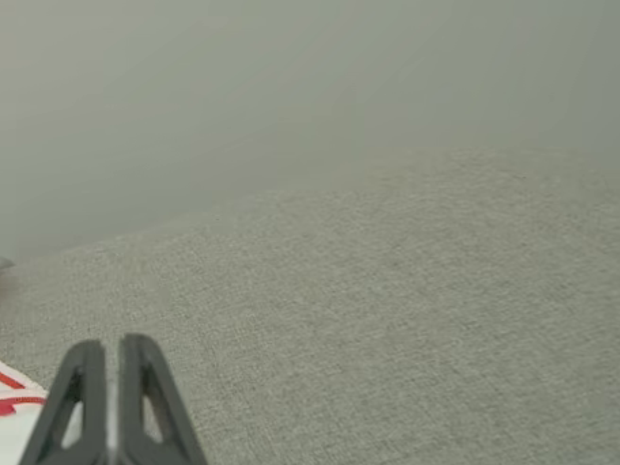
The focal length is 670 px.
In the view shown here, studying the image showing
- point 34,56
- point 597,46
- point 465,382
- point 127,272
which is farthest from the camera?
point 597,46

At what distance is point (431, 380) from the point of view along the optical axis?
245mm

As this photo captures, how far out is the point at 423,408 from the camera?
23.3 cm

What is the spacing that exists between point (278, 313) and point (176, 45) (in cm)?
40.9

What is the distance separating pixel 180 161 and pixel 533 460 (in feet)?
1.688

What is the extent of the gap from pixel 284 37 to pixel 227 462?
20.35 inches

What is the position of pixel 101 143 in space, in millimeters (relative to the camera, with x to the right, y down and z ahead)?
(-198, -89, 632)

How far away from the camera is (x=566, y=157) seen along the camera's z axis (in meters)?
0.414

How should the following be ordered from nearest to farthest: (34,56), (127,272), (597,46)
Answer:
(127,272)
(34,56)
(597,46)

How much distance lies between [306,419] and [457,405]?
1.87 inches

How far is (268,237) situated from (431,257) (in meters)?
0.081

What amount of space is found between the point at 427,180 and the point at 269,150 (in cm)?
32.1

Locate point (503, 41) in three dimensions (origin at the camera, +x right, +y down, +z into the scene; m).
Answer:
(0.177, -0.183, 0.750)

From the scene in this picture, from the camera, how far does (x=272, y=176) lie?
2.348 ft

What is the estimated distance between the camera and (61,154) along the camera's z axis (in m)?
0.621

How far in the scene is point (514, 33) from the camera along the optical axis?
75.0 centimetres

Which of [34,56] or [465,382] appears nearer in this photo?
[465,382]

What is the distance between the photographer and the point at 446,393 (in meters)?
0.239

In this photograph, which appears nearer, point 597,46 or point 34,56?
point 34,56

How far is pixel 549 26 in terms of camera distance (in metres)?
0.762

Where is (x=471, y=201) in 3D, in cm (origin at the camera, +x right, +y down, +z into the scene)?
(7.5, -1.4, 36.9)

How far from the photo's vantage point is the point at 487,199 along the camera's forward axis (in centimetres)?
37.0
